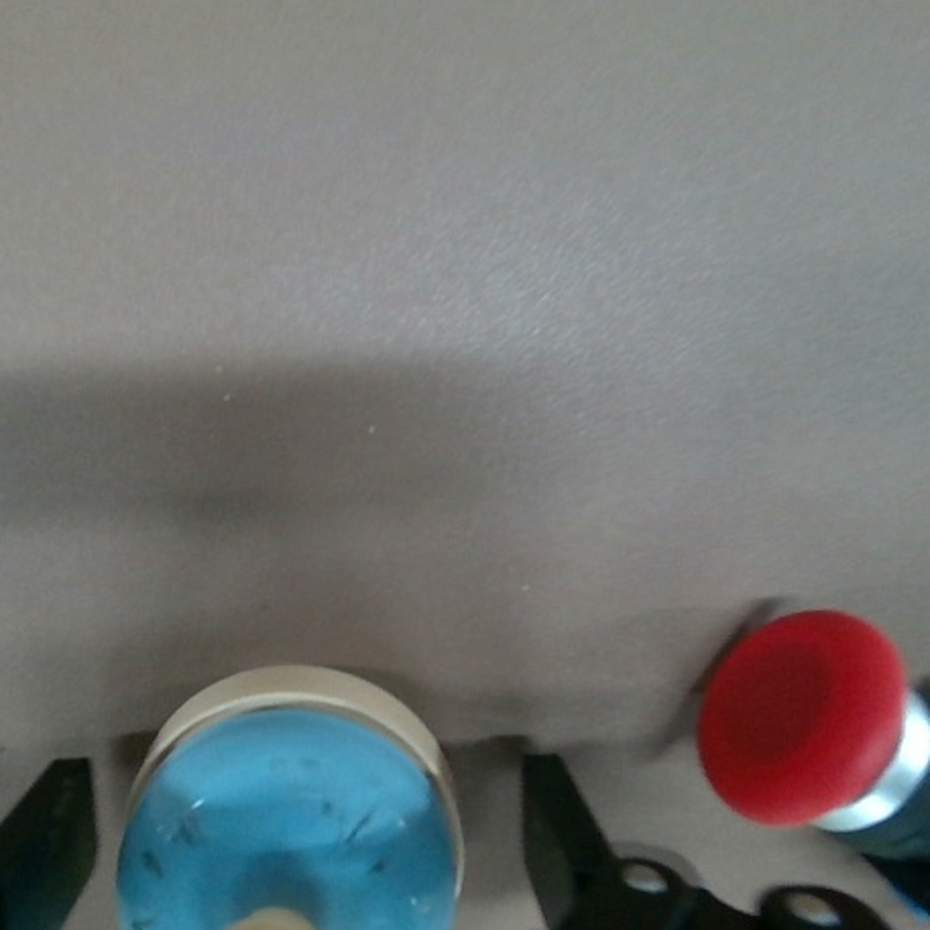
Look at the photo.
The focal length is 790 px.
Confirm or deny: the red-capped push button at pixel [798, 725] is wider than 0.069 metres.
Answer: no
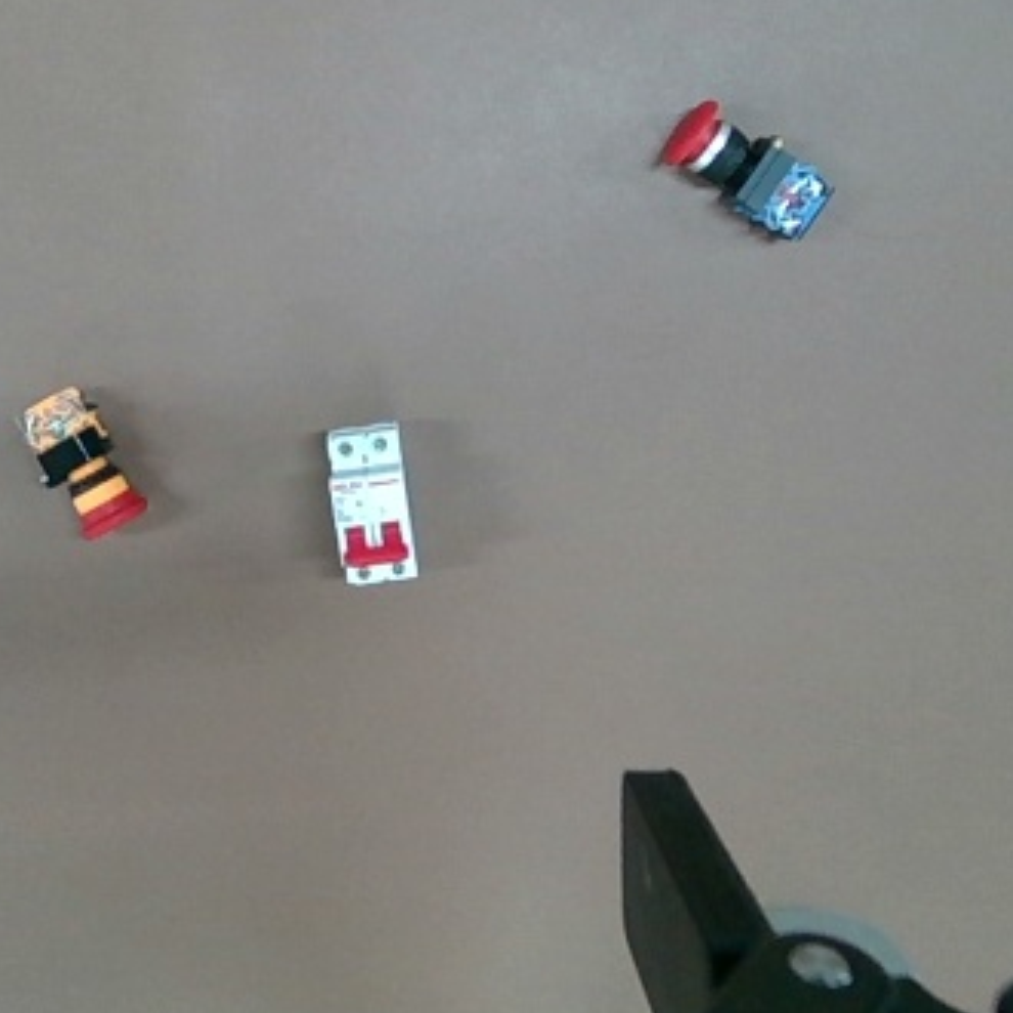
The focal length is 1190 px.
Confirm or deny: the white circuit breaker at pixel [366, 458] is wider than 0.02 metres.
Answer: yes
